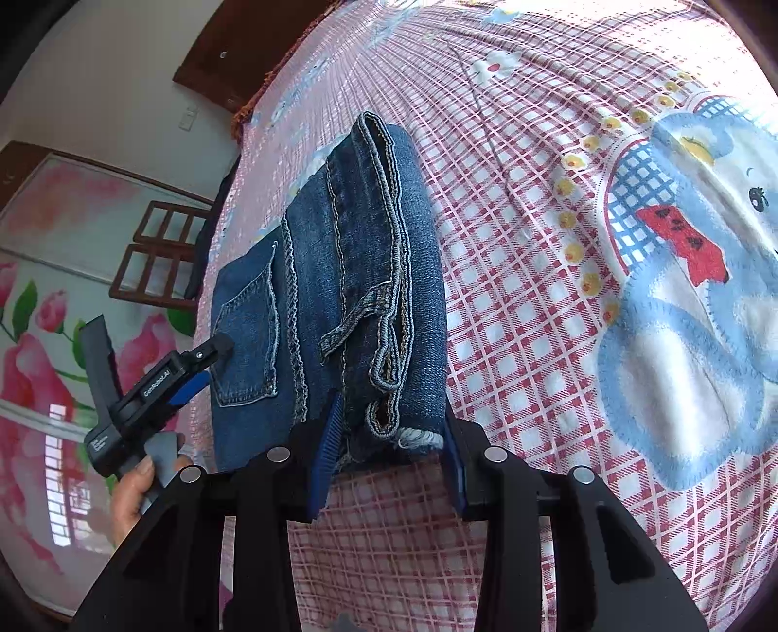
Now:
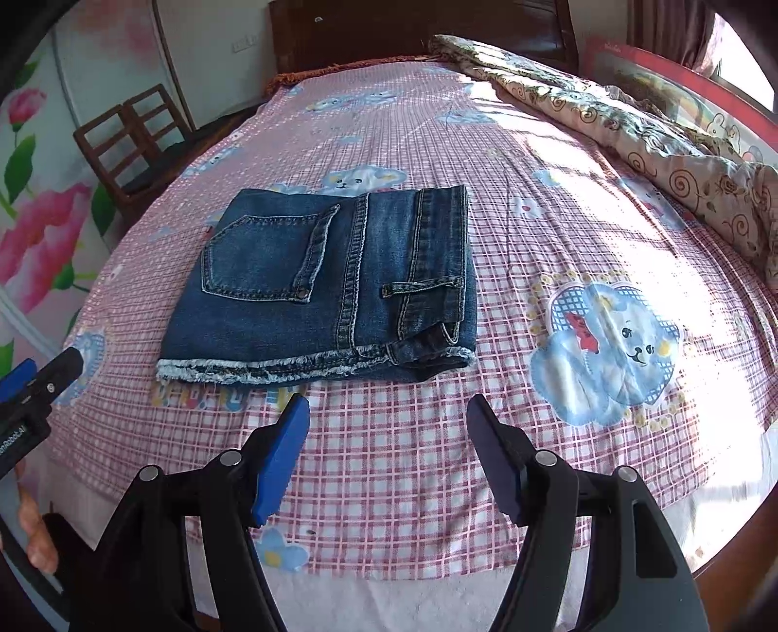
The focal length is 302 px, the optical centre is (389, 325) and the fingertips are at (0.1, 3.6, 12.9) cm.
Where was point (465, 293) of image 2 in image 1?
[410, 302]
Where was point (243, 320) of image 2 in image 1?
[248, 430]
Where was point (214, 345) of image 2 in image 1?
[241, 460]
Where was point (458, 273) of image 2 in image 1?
[387, 270]
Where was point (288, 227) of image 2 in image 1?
[255, 295]
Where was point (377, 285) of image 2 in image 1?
[315, 346]
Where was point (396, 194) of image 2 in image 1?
[306, 189]
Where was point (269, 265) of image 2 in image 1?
[252, 352]
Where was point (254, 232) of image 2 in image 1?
[235, 318]
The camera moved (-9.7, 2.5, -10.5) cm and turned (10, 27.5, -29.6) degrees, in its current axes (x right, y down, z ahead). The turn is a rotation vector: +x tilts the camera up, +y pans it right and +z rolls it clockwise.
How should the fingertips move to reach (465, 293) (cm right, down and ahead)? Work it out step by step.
Same point in image 1: (410, 302)
Lens distortion: small
Corrected for the turn = (410, 302) rotated by (-10, -27.5, 29.6) degrees = (260, 329)
Parallax in x = 260 - 465 = -205 px
Pixels from centre = 260 - 389 = -129 px
Depth = (focal length × move right - pixels from centre × move ahead) / parallax = (302 × (-9.7) - (-129) × (-10.5)) / (-205) = (-2929.4 - 1354.5) / (-205) = -4283.9 / (-205) = 20.9 cm
Right of the camera ≈ 5.4 cm
Down from the camera ≈ -2.3 cm
From the fingertips = (right, down, depth) - fingertips = (5.4, -2.3, 20.9) - (0.1, 3.6, 12.9) = (5.3, -5.9, 8.0) cm
Is that point where the fingertips would close? no
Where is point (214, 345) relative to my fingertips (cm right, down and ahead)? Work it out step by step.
Same point in image 1: (241, 460)
Lens distortion: too large to triangulate
Depth by eye ≈ 19.9 cm
Right of the camera ≈ -13.2 cm
Down from the camera ≈ 1.5 cm
From the fingertips = (right, down, depth) - fingertips = (-13.2, 1.5, 19.9) - (0.1, 3.6, 12.9) = (-13.3, -2.1, 7.0) cm
Is that point where the fingertips would close? no
